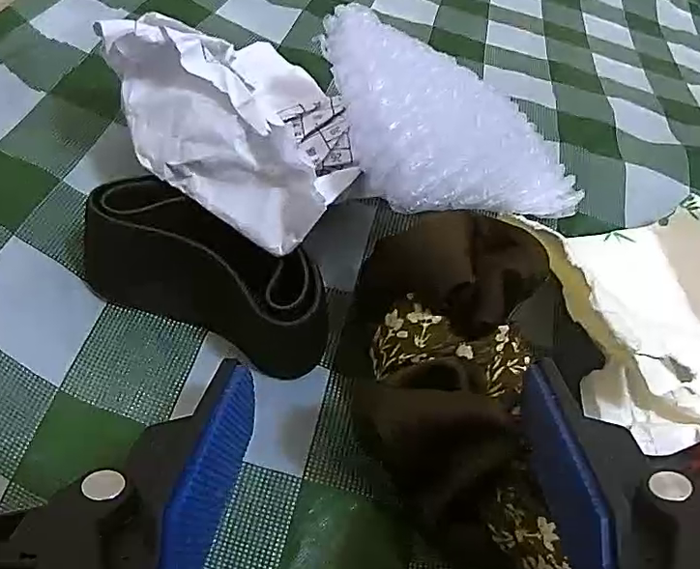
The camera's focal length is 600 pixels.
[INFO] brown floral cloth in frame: Y
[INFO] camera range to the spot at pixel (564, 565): 9.6 centimetres
